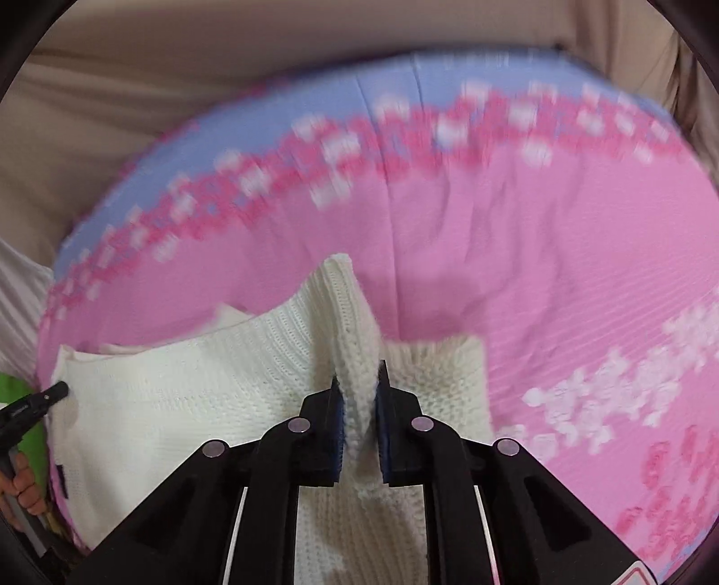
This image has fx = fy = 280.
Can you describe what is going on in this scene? A black gripper is pinching a fold of a white knitted garment that lies on a pink and blue floral fabric. Another black gripper is at the left edge, near a person's fingers. Beige fabric is draped in the background.
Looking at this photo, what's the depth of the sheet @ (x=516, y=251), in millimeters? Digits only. 164
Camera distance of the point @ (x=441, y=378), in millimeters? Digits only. 129
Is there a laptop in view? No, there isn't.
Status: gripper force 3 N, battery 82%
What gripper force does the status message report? 3 N
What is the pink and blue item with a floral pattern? A floral sheet or bed cover
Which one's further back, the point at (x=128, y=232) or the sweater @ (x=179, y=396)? point at (x=128, y=232)
